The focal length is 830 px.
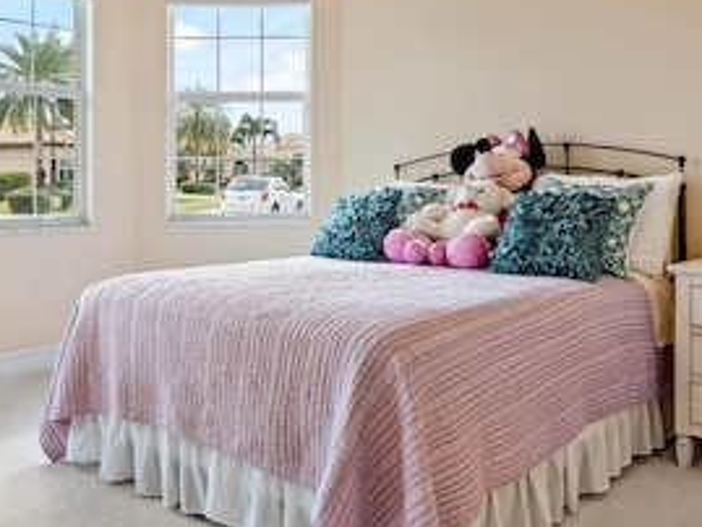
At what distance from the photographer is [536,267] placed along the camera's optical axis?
310cm

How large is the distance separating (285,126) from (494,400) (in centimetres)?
280

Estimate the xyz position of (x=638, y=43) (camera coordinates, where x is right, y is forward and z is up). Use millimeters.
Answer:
(1219, 3637, 956)

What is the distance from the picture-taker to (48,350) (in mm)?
4325

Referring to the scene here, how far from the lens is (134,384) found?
269 cm

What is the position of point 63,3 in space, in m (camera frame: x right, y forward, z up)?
(-1.57, 4.31, 1.42)

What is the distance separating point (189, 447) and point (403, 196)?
1653 millimetres

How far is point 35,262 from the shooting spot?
424 cm

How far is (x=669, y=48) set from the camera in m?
3.55

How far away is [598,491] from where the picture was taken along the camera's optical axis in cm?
284

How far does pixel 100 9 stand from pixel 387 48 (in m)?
1.60

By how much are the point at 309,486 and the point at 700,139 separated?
2.26 m

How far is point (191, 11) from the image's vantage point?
4644mm

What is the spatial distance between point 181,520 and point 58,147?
256 centimetres

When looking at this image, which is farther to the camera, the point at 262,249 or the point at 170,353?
the point at 262,249

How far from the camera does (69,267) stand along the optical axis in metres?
4.39

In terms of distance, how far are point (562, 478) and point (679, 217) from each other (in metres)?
1.45

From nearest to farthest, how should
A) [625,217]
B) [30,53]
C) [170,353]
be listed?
[170,353] < [625,217] < [30,53]

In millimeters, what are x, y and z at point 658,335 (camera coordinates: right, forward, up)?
(1101, 3179, -248)

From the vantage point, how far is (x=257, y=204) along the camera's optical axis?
477 cm

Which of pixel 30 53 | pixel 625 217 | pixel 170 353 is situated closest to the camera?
pixel 170 353

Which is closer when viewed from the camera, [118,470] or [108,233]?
[118,470]

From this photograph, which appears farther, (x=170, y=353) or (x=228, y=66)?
(x=228, y=66)
